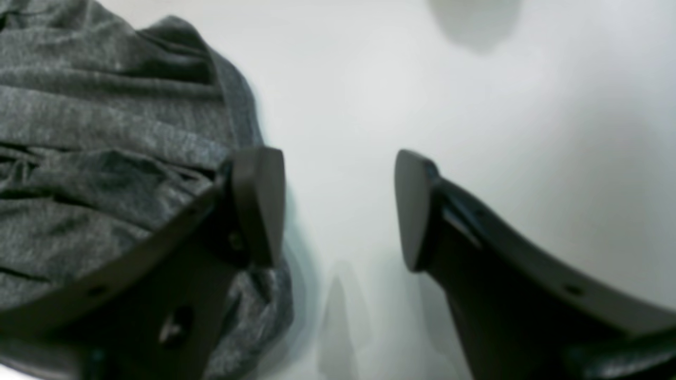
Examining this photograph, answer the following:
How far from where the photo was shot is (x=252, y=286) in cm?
15.5

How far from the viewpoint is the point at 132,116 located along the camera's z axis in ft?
0.595

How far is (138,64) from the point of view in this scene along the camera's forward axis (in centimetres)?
18.5

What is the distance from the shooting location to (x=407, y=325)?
6.58 inches

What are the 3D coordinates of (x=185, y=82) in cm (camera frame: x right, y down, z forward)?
(-10.0, -7.0, 18.8)

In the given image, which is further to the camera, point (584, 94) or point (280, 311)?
point (584, 94)

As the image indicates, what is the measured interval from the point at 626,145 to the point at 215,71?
288 mm

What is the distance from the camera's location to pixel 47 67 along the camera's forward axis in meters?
0.185

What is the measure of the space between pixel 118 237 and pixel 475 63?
24.9 centimetres

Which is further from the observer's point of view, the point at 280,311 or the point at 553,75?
the point at 553,75

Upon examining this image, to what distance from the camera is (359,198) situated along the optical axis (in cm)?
18.0

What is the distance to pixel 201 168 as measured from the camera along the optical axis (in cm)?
16.5

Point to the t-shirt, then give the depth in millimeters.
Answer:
(106, 132), 178 millimeters

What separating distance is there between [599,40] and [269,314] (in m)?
0.304

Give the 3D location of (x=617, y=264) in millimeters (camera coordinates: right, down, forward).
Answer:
(180, 48, 185)

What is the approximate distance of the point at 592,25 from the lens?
22.1cm

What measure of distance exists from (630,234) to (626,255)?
15 millimetres
